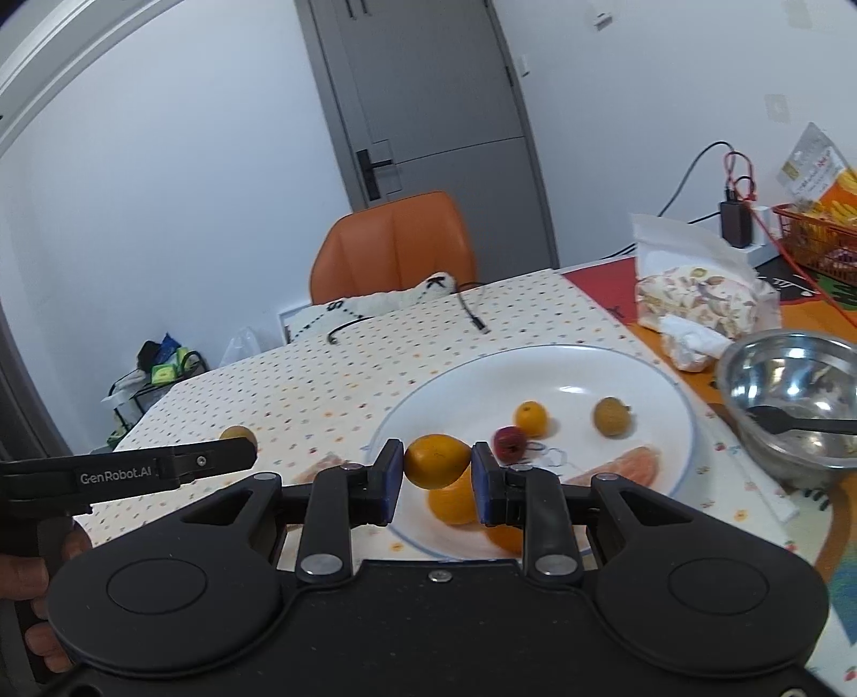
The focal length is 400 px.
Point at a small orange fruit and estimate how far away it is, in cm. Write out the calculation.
Pixel: (531, 417)
Edges: (531, 401), (531, 437)
Apparent span = 437 - 401 = 36 px
Physical span ≈ 2.5 cm
Distance from the camera = focal length · physical span / apparent span = 400 · 2.5 / 36 = 27.8 cm
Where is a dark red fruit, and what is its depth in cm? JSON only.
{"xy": [510, 441], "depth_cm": 25.3}
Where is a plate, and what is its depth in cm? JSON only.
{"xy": [471, 400], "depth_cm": 31.8}
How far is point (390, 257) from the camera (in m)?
1.050
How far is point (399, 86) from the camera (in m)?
1.490
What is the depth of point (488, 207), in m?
1.765
